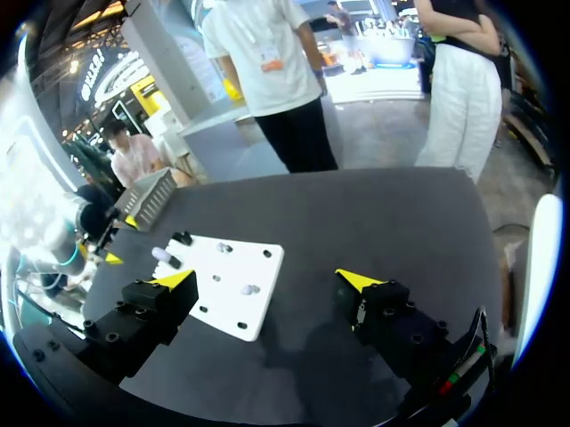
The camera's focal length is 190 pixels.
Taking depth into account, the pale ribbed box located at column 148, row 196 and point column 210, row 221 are 27 cm apart.
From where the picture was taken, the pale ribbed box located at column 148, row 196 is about 50 cm away.
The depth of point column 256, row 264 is 29 cm.
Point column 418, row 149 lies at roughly 123 cm from the camera.
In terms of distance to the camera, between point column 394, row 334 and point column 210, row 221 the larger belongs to point column 210, row 221.
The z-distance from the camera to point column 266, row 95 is 71 cm.
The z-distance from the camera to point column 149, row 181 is 67 cm.
